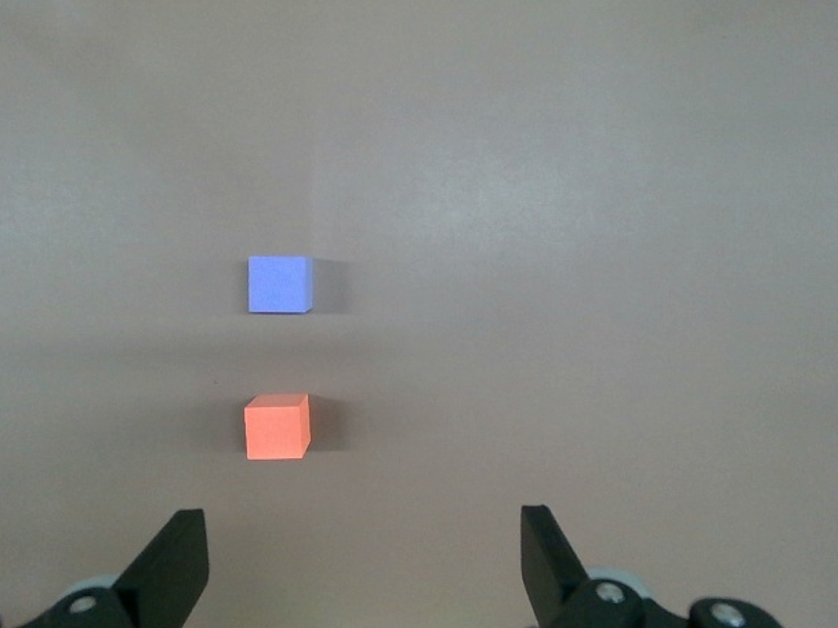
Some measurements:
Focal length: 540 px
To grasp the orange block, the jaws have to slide left.
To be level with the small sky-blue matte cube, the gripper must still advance 0.415 m.
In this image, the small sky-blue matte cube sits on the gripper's left.
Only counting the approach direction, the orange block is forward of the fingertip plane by 0.419 m.
